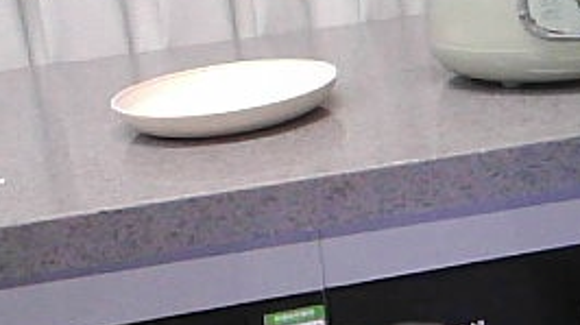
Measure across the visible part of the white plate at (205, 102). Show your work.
Real size ≈ 18.6 cm
Edge pixels: (125, 117), (335, 78)
Size in pixels = √((335 − 125)² + (117 − 78)²) = 214 px
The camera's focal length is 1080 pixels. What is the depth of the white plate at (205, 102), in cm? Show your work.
Depth = focal length × real size ÷ size in pixels = 1080 × 18.6 ÷ 214 = 93.9 cm
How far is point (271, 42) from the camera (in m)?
1.29
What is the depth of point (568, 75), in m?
0.88
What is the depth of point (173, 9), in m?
1.33
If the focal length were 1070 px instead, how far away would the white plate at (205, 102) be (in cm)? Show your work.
Depth = focal length × real size ÷ size in pixels = 1070 × 18.6 ÷ 214 = 93.0 cm
